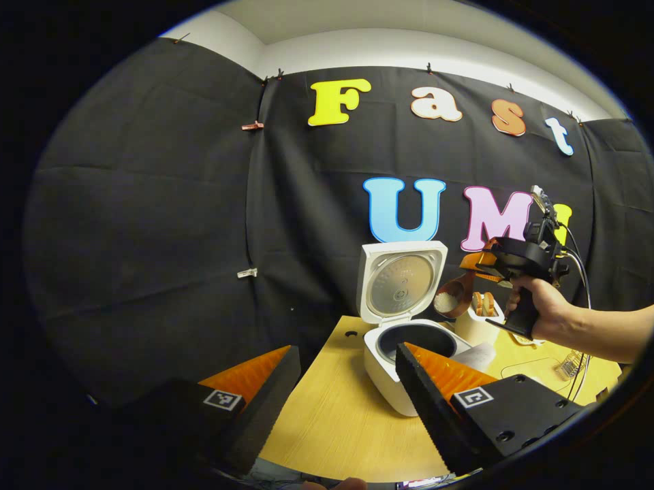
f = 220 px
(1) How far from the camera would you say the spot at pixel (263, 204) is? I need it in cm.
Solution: approx. 90 centimetres
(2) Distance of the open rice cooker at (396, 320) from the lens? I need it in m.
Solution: approx. 0.56 metres
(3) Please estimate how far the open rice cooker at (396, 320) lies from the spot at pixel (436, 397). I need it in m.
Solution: approx. 0.54 metres
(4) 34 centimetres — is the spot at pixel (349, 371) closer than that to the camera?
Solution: no
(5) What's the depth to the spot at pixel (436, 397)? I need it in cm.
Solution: approx. 7 centimetres
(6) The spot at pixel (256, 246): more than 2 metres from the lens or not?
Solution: no
